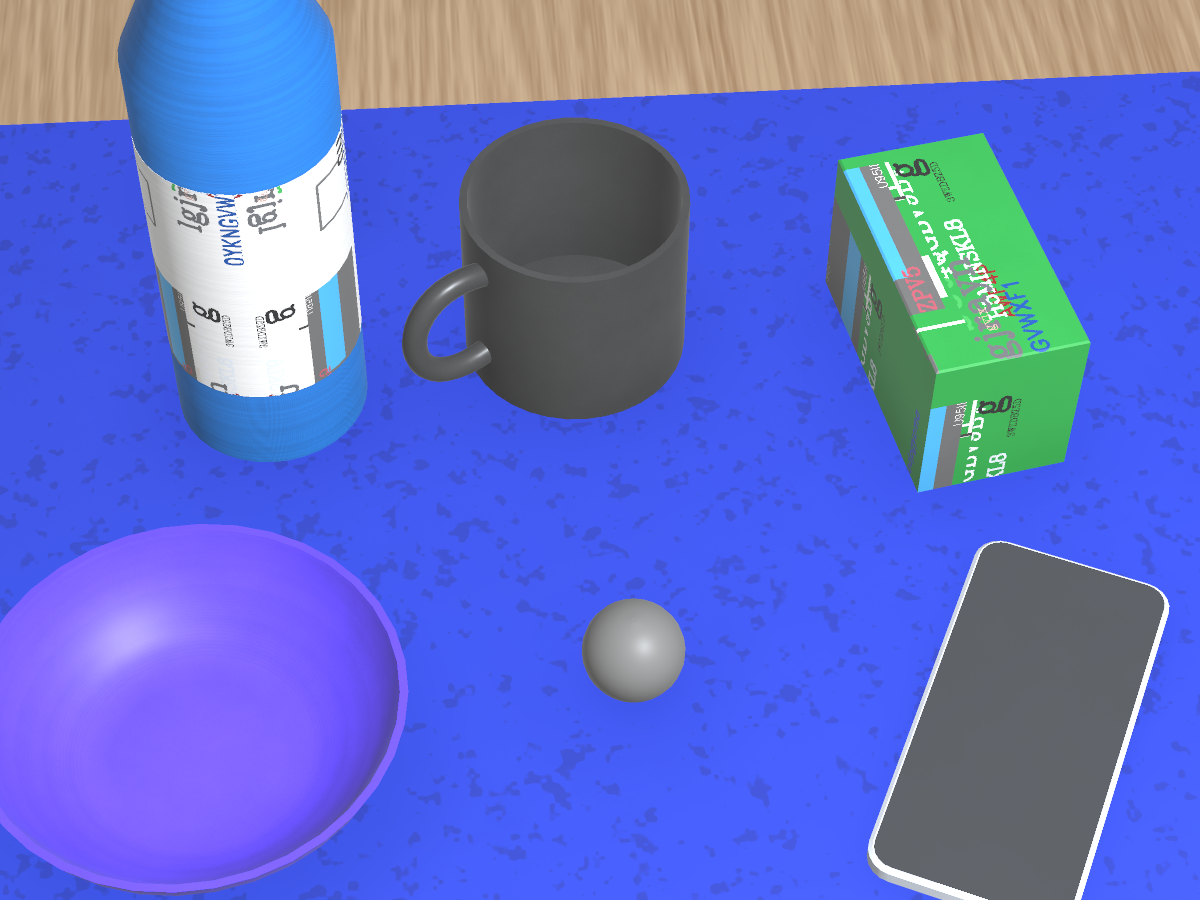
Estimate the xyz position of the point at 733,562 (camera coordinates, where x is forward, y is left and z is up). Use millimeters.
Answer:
(1019, -51, -43)

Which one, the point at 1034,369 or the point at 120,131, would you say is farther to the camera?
the point at 120,131

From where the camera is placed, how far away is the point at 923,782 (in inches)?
37.30

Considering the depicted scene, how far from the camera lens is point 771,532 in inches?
40.50

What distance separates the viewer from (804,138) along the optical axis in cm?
116.8

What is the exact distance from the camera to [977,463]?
1036 mm

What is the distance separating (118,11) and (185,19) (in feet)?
4.392

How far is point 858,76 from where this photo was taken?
2141 mm

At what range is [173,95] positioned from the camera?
0.904m

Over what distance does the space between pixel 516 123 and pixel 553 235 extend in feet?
0.290

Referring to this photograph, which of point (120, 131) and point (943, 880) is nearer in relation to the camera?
point (943, 880)

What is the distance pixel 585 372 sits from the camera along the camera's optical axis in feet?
3.420

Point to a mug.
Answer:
[566,228]

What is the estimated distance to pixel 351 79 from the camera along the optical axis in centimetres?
213.5

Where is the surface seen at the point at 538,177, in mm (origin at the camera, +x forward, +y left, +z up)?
(1077, 25, 111)

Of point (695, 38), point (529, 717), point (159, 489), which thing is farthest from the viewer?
point (695, 38)

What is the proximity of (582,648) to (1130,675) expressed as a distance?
203 millimetres

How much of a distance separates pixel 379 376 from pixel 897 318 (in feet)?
0.702

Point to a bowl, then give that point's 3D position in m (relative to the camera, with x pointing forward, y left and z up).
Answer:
[194,708], at (0.971, 0.149, -0.095)
